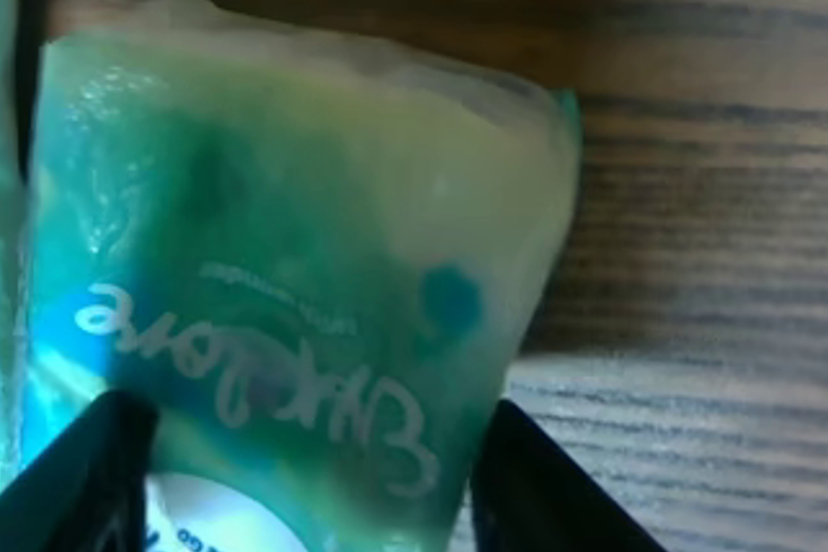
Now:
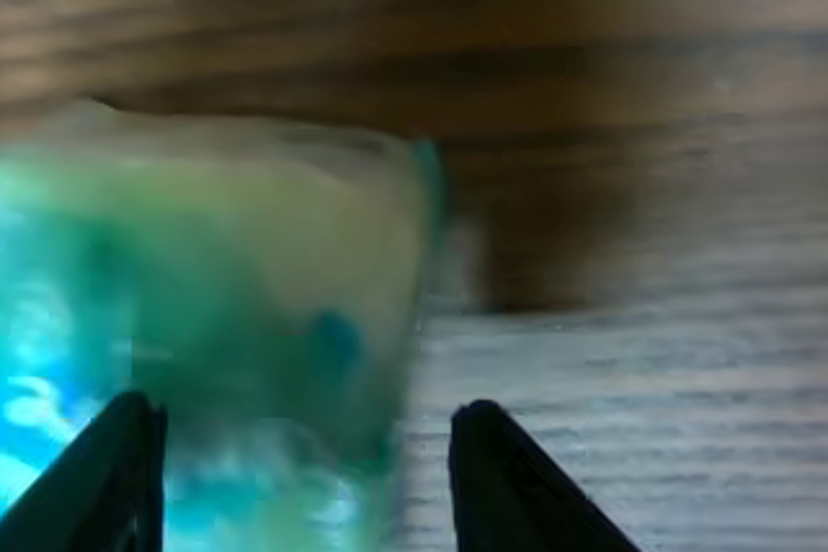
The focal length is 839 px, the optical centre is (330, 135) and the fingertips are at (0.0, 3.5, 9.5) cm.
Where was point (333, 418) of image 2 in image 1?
[434, 385]
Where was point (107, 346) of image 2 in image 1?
[194, 266]
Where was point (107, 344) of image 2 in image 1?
[195, 263]
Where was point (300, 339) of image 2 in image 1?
[413, 292]
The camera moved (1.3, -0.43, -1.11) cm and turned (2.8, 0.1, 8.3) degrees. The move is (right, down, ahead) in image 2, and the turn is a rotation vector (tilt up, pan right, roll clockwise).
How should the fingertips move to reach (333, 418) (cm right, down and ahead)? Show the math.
Match in image 1: (434, 385)
Lens distortion: small
With the camera's turn undone = (434, 385) rotated by (-2.8, -0.1, -8.3) degrees = (473, 412)
Parallax in x = 473 − 333 = 140 px
Pixels from centre = 473 − 330 = 143 px
Depth = (focal length × move right − pixels from centre × move ahead) ÷ parallax = (839 × 1.3 − 143 × (-1.11)) ÷ 140 = (1090.7 − (-158.73)) ÷ 140 = 1249.43 ÷ 140 = 8.9 cm
Right of the camera = (x − centre x) × depth ÷ focal length = (333 − 330) × 8.9 ÷ 839 = 0.0 cm
Down from the camera = (y − centre y) × depth ÷ focal length = (418 − 135) × 8.9 ÷ 839 = 3.0 cm
Offset = (right, down, depth) − fingertips = (0.0, 3.0, 8.9) − (0.0, 3.5, 9.5) = (0.0, -0.5, -0.6) cm
Between the fingers? yes
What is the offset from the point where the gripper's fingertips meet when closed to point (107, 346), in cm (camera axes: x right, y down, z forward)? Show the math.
Match in image 1: (194, 266)
Lens distortion: small
With the camera's turn undone = (194, 266) rotated by (-2.8, -0.1, -8.3) degrees = (215, 327)
Parallax in x = 215 − 107 = 108 px
Pixels from centre = 215 − 330 = -115 px
Depth = (focal length × move right − pixels from centre × move ahead) ÷ parallax = (839 × 1.3 − (-115) × (-1.11)) ÷ 108 = (1090.7 − 127.65) ÷ 108 = 963.05 ÷ 108 = 8.9 cm
Right of the camera = (x − centre x) × depth ÷ focal length = (107 − 330) × 8.9 ÷ 839 = -2.4 cm
Down from the camera = (y − centre y) × depth ÷ focal length = (346 − 135) × 8.9 ÷ 839 = 2.2 cm
Offset = (right, down, depth) − fingertips = (-2.4, 2.2, 8.9) − (0.0, 3.5, 9.5) = (-2.4, -1.3, -0.6) cm
Between the fingers? maybe
